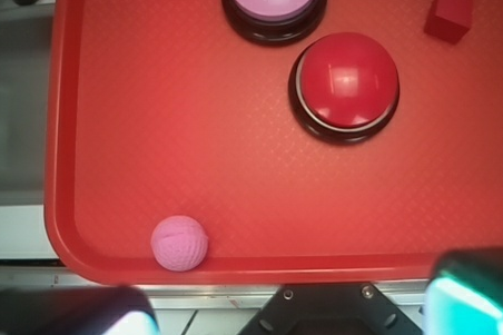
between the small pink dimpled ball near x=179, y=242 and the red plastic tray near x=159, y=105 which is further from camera red plastic tray
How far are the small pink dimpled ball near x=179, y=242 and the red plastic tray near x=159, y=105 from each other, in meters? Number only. 0.121
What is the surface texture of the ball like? Dimpled
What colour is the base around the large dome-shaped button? Black
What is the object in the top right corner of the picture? A red block
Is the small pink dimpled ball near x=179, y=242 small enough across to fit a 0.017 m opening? No
